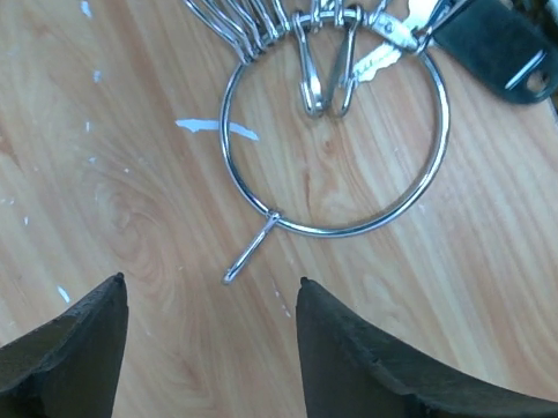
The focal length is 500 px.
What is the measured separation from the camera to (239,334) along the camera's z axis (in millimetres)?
216

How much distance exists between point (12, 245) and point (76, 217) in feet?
0.125

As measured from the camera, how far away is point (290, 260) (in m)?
0.207

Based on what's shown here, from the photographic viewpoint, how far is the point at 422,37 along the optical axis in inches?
7.14

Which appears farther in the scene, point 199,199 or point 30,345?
point 199,199

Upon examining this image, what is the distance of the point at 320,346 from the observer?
4.63 inches

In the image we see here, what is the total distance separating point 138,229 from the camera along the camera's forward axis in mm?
211

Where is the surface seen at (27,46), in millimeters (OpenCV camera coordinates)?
(-106, -69, 201)

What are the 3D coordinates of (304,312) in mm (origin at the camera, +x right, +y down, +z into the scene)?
(7, 28, 138)

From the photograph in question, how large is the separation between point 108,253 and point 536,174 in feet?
0.565

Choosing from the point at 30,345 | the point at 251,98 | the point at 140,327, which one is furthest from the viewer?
the point at 140,327

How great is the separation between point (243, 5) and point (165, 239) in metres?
0.098

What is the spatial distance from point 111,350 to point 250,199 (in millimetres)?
93

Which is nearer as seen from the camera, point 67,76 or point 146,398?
point 67,76

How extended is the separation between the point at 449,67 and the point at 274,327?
12.1cm

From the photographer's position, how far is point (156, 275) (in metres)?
0.215

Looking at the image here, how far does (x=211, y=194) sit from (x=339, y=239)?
2.14 inches

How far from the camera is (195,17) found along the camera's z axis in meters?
0.192

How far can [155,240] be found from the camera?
0.212 metres

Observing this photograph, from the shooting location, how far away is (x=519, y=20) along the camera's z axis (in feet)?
0.583

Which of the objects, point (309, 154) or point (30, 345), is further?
point (309, 154)

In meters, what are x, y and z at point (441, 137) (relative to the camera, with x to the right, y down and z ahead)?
(0.058, -0.025, 0.189)

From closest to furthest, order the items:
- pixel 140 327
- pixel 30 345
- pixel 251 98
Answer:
pixel 30 345 → pixel 251 98 → pixel 140 327
